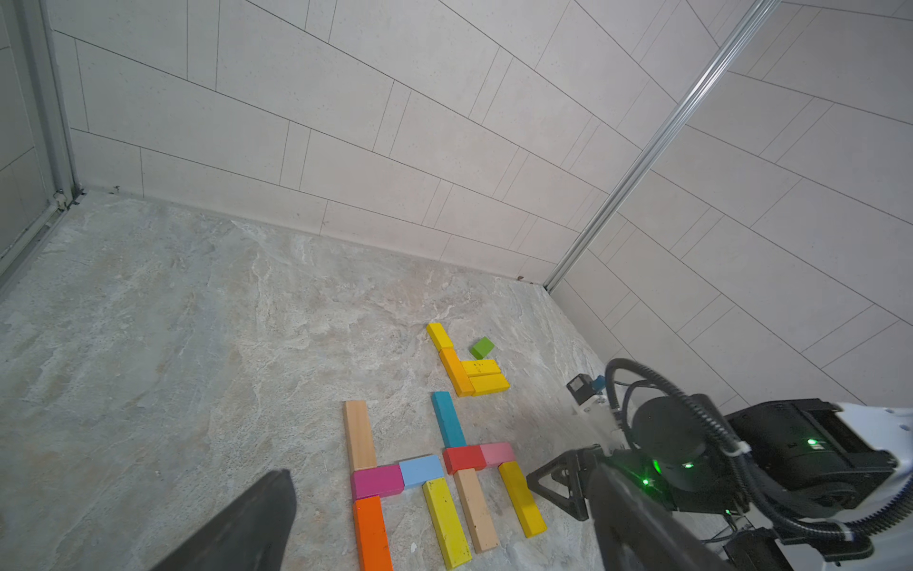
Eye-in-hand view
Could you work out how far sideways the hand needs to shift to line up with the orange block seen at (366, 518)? My estimate is 0.081 m to the left.
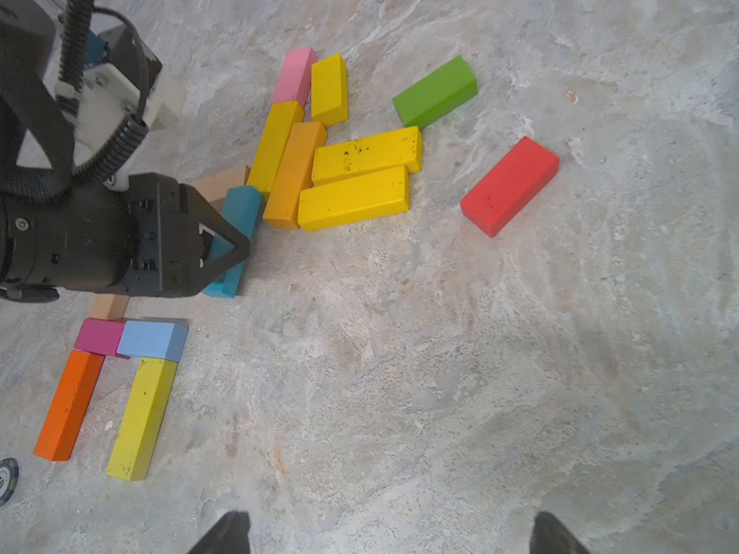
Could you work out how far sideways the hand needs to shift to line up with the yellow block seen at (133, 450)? My estimate is 0.197 m to the left.
